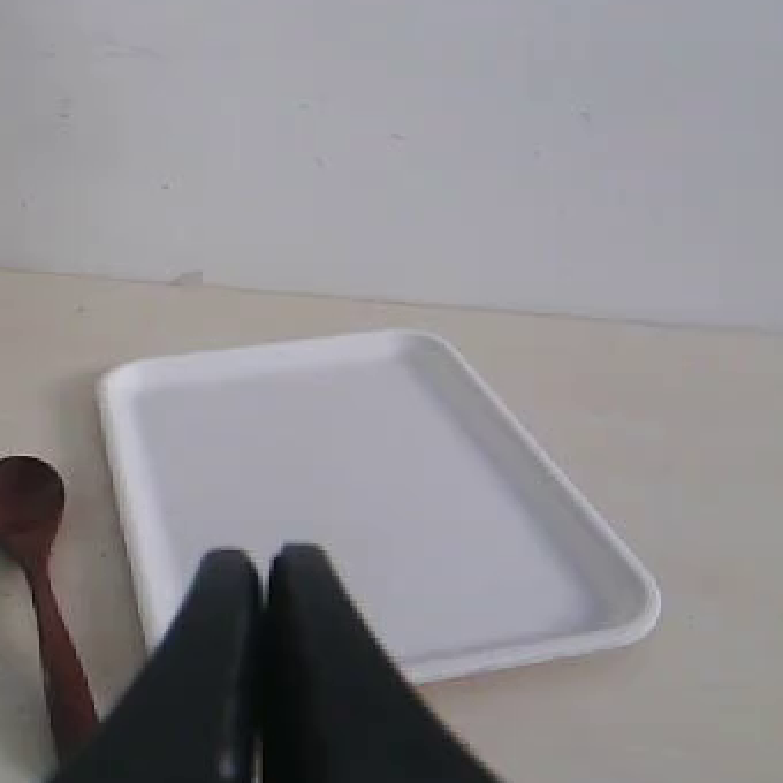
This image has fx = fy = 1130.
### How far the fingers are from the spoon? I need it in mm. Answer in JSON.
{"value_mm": 360}

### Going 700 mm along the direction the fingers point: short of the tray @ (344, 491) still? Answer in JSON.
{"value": false}

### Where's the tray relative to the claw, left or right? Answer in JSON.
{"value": "right"}

